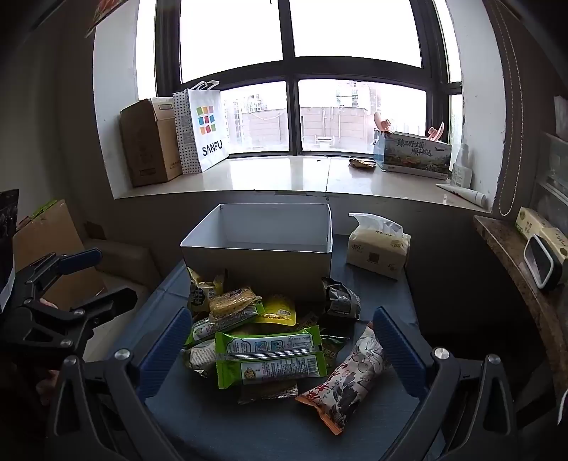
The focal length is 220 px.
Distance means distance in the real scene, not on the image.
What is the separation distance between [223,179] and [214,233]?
285 mm

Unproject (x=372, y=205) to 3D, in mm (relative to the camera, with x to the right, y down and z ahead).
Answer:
(252, -109, 546)

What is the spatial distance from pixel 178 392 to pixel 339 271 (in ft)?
1.35

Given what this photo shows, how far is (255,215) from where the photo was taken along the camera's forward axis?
0.57m

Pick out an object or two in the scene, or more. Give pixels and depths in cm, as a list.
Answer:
- white-and-orange packet (351, 376): 24.1 cm
- tissue pack (380, 248): 43.2 cm
- yellow pouch (280, 310): 33.3 cm
- black crumpled packet (341, 298): 34.1 cm

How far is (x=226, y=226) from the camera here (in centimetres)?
59.7

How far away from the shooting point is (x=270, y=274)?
15.57 inches

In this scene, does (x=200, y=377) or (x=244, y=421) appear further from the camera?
(x=200, y=377)

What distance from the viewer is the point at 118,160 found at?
0.76 metres

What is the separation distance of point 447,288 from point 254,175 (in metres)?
0.82

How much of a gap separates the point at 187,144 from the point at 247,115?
1.288ft

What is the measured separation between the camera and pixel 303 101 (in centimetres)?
91.8

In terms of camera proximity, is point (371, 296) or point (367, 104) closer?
point (371, 296)

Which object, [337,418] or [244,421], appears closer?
[337,418]

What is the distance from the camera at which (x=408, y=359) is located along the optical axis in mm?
68

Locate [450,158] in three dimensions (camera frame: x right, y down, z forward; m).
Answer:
(0.696, -0.356, 0.635)

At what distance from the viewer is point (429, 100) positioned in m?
0.70

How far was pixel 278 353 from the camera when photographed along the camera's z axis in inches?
10.66
